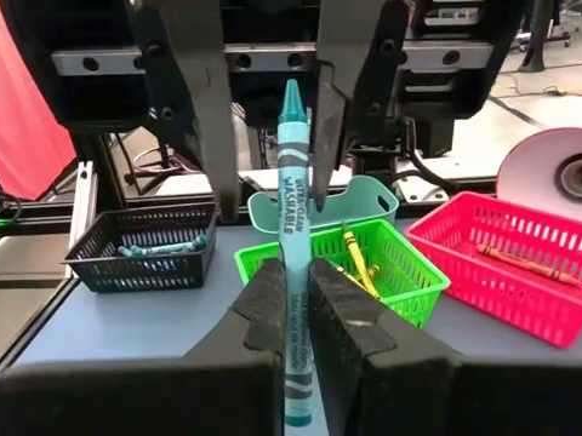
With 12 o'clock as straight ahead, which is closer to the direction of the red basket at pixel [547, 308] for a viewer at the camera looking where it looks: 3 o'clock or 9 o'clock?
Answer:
3 o'clock
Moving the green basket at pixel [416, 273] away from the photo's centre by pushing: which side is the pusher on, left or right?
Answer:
Left
